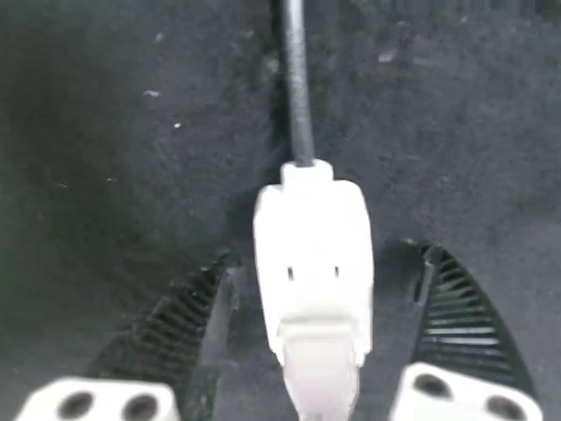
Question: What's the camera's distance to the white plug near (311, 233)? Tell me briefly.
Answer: The depth is 10.6 cm.

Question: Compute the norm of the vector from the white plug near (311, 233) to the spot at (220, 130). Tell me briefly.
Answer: I get 3.7 cm.

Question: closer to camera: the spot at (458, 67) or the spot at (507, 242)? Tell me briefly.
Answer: The nearer one is the spot at (458, 67).

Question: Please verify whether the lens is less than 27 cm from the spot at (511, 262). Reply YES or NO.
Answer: YES

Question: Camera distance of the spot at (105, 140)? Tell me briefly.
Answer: About 11.1 cm.

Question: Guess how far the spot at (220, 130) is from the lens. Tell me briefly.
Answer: Looks like 10.8 cm.

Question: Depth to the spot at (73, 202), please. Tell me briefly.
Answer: Somewhere near 12.1 cm.

